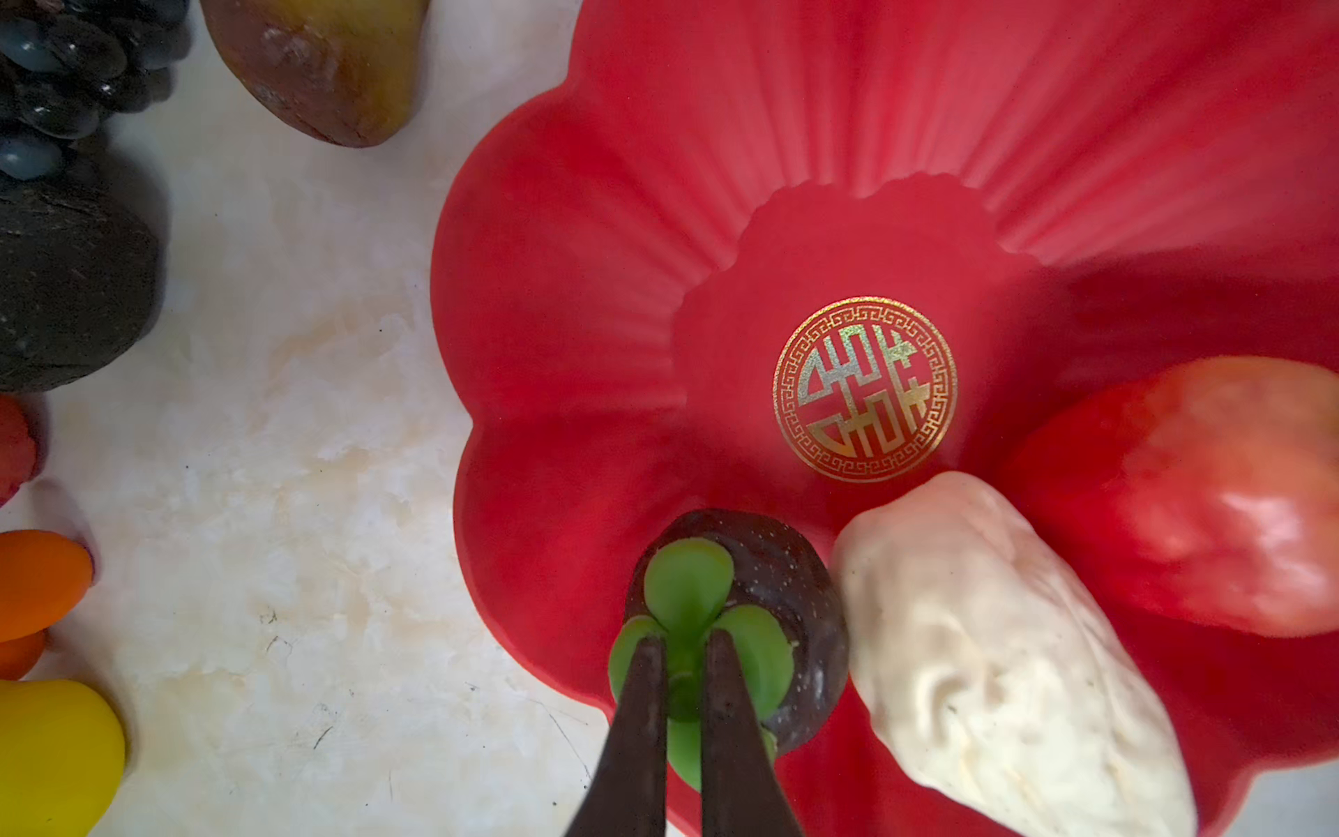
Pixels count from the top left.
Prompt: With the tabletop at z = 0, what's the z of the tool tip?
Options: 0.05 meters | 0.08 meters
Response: 0.08 meters

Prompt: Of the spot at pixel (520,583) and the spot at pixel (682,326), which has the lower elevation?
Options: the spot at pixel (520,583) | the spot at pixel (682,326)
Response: the spot at pixel (682,326)

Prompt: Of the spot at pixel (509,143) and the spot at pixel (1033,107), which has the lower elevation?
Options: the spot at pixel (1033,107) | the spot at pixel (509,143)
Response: the spot at pixel (1033,107)

